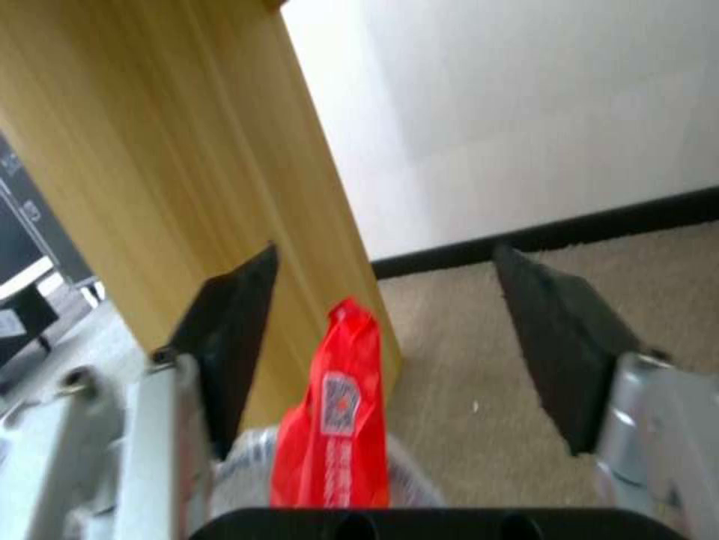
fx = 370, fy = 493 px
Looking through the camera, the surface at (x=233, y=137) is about 442 mm away.
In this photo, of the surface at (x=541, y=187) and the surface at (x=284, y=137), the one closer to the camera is the surface at (x=284, y=137).
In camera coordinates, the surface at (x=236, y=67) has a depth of 456 mm.
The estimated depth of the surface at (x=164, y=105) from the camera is 374 mm.
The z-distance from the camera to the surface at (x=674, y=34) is 539 mm.
